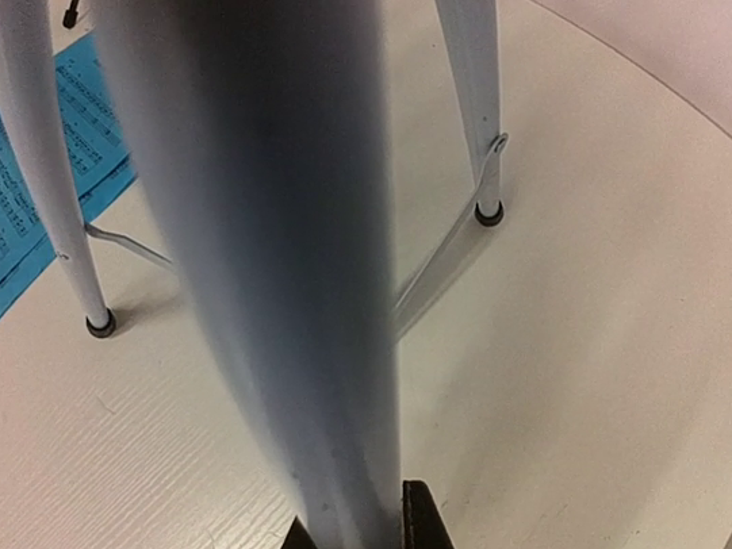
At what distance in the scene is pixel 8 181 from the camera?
323 mm

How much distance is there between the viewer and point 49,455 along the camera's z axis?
24.1 centimetres

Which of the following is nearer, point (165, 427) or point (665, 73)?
point (165, 427)

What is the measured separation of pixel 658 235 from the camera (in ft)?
1.034

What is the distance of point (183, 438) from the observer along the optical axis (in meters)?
0.252

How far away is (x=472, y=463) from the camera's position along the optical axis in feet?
0.822

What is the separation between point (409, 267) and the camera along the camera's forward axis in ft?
0.983

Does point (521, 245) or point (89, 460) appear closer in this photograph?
point (89, 460)

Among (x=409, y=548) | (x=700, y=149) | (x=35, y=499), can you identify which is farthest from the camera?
(x=700, y=149)

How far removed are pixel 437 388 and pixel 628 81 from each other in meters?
0.358

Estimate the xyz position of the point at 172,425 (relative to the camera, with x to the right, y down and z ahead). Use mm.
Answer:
(-117, 91, 255)

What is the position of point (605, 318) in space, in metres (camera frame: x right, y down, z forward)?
(0.163, 0.030, 0.288)

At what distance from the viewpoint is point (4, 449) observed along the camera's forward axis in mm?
239

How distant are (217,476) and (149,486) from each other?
45mm

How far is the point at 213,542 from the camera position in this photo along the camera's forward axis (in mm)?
228

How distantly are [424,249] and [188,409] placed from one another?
0.594 ft

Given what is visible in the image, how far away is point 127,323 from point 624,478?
336 mm

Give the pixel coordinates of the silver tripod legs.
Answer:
(471, 79)
